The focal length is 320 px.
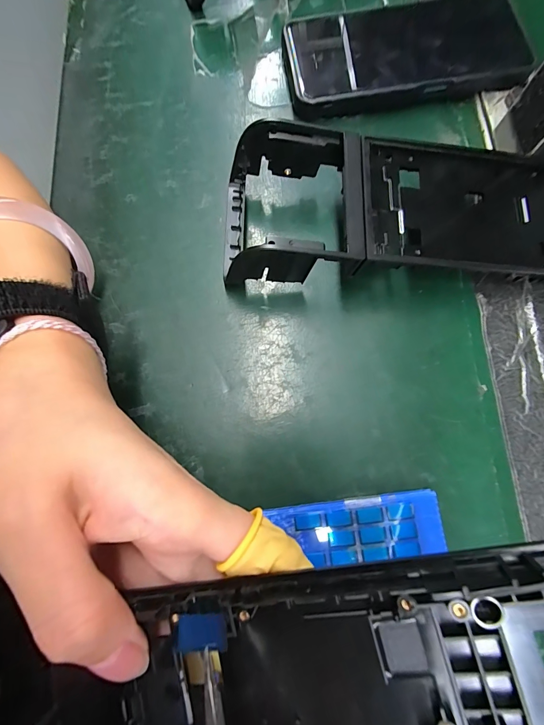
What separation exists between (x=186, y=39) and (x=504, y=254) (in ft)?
0.919

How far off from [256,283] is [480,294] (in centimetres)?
14.0

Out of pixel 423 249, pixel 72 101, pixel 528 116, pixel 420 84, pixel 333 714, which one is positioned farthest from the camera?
pixel 72 101

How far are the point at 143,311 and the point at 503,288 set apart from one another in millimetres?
224

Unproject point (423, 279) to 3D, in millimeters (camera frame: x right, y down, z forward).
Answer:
(95, -52, 200)

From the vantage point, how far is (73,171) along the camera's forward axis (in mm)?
225

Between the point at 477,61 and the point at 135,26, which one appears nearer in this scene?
the point at 477,61

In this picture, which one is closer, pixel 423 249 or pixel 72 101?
pixel 423 249

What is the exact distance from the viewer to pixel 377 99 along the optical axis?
0.221 meters

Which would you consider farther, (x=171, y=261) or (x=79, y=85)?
(x=79, y=85)

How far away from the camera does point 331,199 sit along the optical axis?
21.3cm

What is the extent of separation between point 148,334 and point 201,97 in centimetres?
18.2

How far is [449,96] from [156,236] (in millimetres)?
228

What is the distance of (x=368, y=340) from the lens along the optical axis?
19.2 cm

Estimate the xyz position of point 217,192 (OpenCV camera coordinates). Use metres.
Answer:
(-0.036, -0.112, 0.214)

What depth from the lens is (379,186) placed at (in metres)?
0.177

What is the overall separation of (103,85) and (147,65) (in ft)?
0.121

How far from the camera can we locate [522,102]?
19.6 cm

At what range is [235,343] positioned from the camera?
19.3 cm

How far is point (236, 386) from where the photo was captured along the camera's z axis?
0.186 meters

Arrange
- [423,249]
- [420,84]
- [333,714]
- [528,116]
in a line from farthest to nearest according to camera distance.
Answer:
[420,84] → [528,116] → [423,249] → [333,714]

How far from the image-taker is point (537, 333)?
0.189m

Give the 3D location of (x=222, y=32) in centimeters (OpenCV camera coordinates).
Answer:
(-3.8, -25.4, 25.1)
